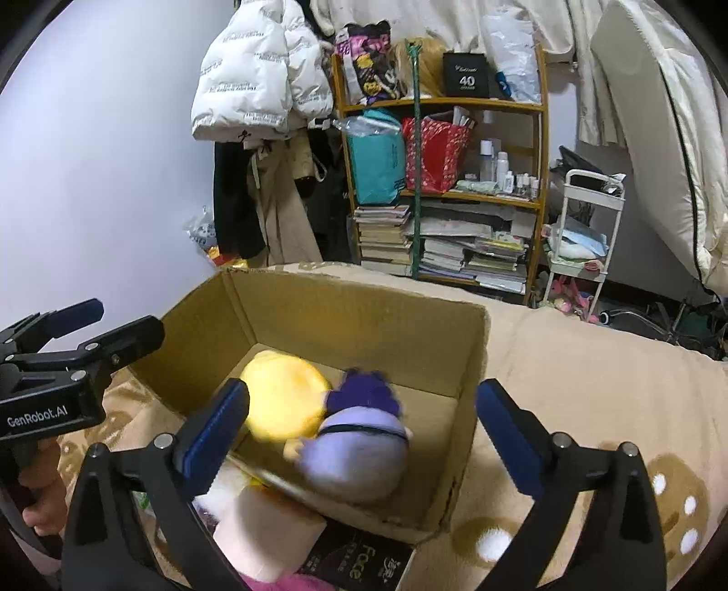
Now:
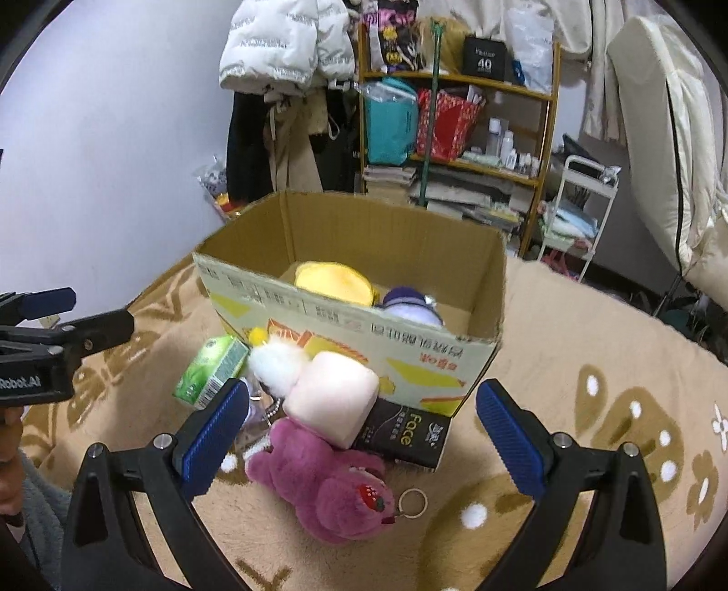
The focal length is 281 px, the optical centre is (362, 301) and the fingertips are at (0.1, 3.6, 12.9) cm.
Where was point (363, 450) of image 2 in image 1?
[309, 575]
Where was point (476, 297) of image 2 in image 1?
[464, 376]
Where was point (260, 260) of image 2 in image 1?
[212, 347]
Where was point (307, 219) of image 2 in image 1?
[255, 300]
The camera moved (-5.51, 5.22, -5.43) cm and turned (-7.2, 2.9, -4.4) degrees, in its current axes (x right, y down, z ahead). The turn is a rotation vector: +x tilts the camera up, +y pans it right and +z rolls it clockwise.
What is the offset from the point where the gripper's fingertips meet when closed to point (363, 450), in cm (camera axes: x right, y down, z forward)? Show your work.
In image 1: (309, 575)
Lens distortion: too large to triangulate
Estimated depth: about 19.1 cm
Right of the camera: about 0.0 cm
Down from the camera: about 11.3 cm
Offset = (right, down, depth) - fingertips = (0.0, 11.3, 19.1) - (0.1, 3.6, 12.9) = (-0.1, 7.7, 6.2) cm
Would the fingertips close on that exact spot? no
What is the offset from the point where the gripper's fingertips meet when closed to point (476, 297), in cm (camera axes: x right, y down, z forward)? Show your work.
In image 1: (464, 376)
Lens distortion: too large to triangulate
Estimated depth: about 29.0 cm
Right of the camera: about 12.5 cm
Down from the camera: about -0.5 cm
Offset = (right, down, depth) - fingertips = (12.5, -0.5, 29.0) - (0.1, 3.6, 12.9) = (12.4, -4.1, 16.1) cm
Would the fingertips close on that exact spot? no
